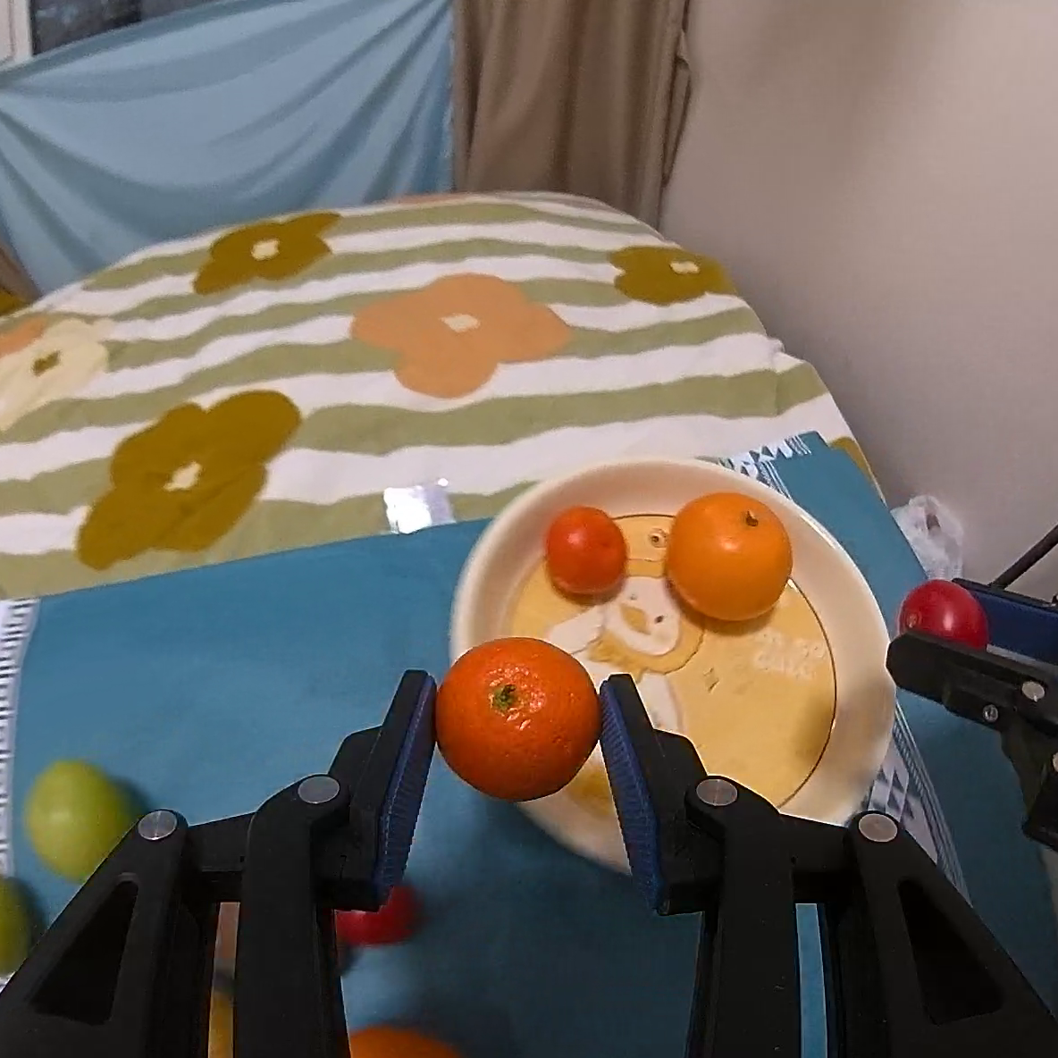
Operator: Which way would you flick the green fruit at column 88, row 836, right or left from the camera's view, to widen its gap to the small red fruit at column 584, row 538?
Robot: left
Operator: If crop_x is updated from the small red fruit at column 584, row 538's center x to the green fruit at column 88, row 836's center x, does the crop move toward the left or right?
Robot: left
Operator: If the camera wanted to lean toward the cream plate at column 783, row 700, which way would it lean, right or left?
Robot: right
